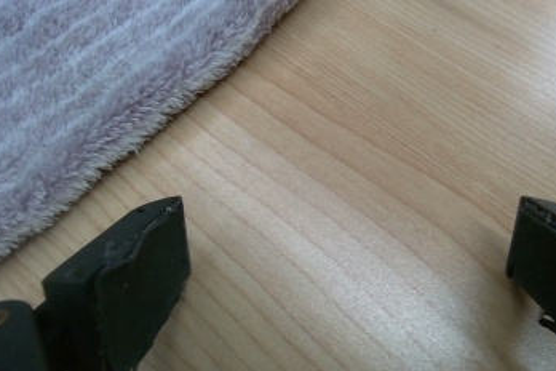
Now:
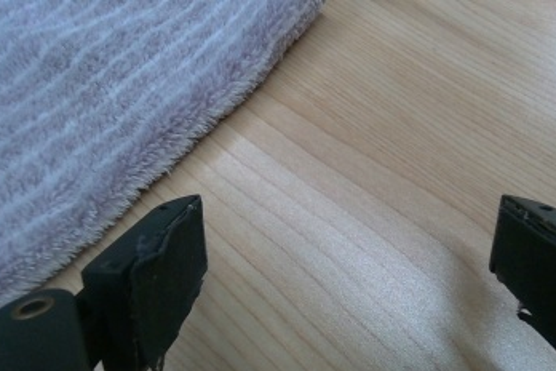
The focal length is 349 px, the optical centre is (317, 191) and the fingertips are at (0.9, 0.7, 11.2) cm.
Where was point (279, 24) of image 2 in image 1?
out of view
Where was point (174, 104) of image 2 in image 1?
[145, 73]
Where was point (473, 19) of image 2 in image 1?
[474, 1]
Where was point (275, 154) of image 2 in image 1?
[260, 134]
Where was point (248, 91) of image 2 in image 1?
[231, 65]
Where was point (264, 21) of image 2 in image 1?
out of view
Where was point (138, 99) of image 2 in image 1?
[102, 68]
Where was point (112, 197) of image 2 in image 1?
[66, 176]
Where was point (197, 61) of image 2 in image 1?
[173, 29]
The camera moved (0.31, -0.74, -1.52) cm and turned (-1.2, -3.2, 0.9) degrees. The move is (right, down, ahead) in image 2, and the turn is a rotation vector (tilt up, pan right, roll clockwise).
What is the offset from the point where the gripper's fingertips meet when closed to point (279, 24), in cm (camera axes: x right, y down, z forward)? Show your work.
Same point in image 1: out of view, so can't triangulate
Estimated depth ≈ 14.1 cm
Right of the camera = (x - centre x) · depth / focal length = (279 - 317) · 14.1 / 349 = -1.5 cm
Down from the camera = (y - centre y) · depth / focal length = (24 - 191) · 14.1 / 349 = -6.7 cm
From the fingertips = (right, down, depth) - fingertips = (-1.5, -6.7, 14.1) - (0.9, 0.7, 11.2) = (-2.4, -7.4, 2.9) cm
Between the fingers? no
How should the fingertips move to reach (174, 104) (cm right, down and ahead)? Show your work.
Same point in image 1: (145, 73)
Lens distortion: small
Without the rotation = (145, 73) rotated by (1.2, 3.2, -0.9) degrees = (166, 70)
Disparity in y = 70 - 104 = -34 px
Pixels from centre = 70 - 191 = -121 px
Depth = (focal length · move down - pixels from centre · move ahead) / disparity = (349 · (-0.74) - (-121) · (-1.52)) / (-34) = (-258.26 - 183.92) / (-34) = -442.18 / (-34) = 13.0 cm
Right of the camera = (x - centre x) · depth / focal length = (174 - 317) · 13.0 / 349 = -5.3 cm
Down from the camera = (y - centre y) · depth / focal length = (104 - 191) · 13.0 / 349 = -3.2 cm
From the fingertips = (right, down, depth) - fingertips = (-5.3, -3.2, 13.0) - (0.9, 0.7, 11.2) = (-6.2, -3.9, 1.8) cm
Between the fingers? no
